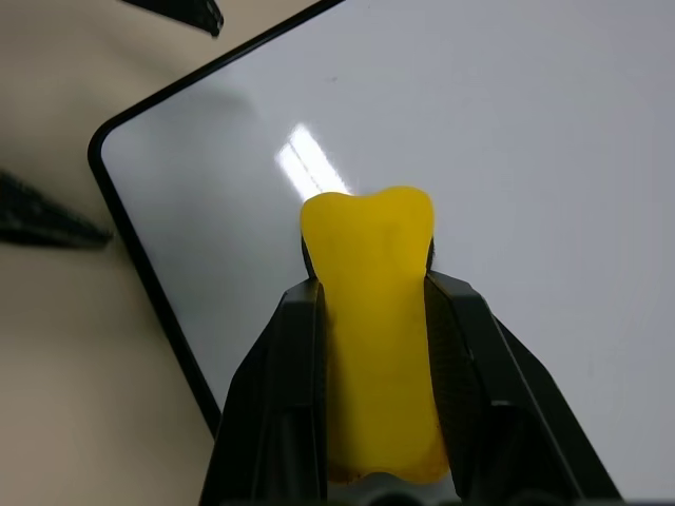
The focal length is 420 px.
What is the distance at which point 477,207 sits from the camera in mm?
122

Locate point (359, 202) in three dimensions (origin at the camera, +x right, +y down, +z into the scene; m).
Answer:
(0.007, -0.012, 0.103)

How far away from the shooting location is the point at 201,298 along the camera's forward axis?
0.388 ft

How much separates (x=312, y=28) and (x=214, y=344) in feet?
0.357

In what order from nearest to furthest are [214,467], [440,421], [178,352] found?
[214,467]
[440,421]
[178,352]

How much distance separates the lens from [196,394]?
110mm

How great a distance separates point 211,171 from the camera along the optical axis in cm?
13.0

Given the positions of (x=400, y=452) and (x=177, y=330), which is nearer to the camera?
(x=400, y=452)

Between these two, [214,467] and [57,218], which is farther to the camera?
[57,218]

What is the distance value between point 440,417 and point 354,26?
12.5 centimetres

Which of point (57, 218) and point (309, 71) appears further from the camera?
point (309, 71)

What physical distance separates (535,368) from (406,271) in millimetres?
36

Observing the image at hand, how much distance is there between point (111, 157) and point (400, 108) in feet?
0.311

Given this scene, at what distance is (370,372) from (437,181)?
0.209 feet

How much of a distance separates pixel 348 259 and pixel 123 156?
0.283 ft

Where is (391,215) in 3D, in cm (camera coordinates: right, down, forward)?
(1.4, -0.9, 10.1)

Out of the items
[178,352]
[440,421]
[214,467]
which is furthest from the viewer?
[178,352]

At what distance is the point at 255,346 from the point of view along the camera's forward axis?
0.073 meters

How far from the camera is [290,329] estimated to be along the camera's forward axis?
0.073 meters

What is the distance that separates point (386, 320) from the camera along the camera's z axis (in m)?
0.092

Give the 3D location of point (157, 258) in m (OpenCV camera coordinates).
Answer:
(-0.052, 0.002, 0.123)

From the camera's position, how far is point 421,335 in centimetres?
9.1

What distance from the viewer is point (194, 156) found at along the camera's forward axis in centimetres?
13.2
